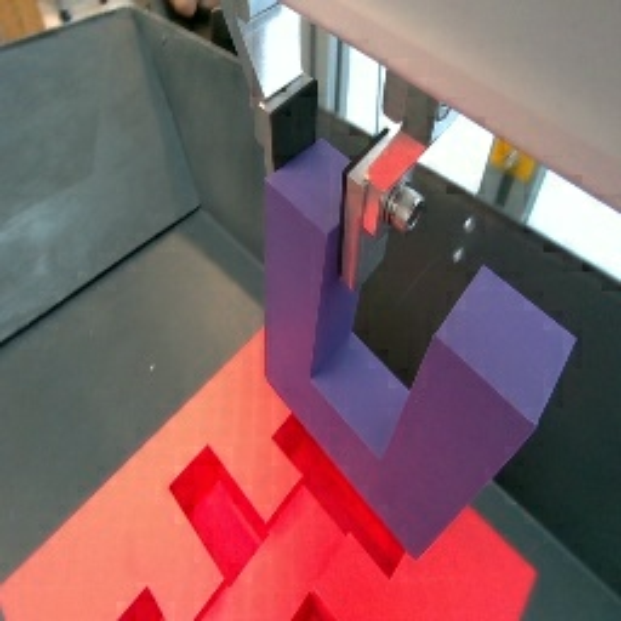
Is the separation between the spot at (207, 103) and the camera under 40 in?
yep
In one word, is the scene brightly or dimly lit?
Brightly
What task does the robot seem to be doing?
Fitting a block into a slot
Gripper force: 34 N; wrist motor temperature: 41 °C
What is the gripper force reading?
34 N
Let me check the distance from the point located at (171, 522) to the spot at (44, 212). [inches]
12.5
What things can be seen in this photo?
Purple U-shaped block, red board with cutouts, metal gripper, grey bin
